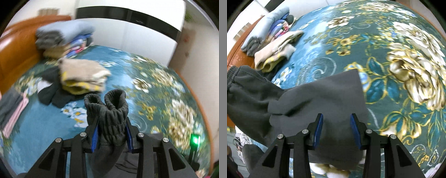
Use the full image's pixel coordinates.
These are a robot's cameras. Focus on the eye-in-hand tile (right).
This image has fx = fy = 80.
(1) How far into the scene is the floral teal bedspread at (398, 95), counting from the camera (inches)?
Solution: 5.6 inches
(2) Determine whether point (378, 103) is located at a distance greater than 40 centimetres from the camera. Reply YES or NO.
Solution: NO
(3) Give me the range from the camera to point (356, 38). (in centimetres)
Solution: 24.1 centimetres
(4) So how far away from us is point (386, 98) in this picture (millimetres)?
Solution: 152 millimetres
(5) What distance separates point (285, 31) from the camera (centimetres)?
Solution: 71.6 centimetres
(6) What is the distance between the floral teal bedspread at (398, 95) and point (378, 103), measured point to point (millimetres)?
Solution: 50 millimetres
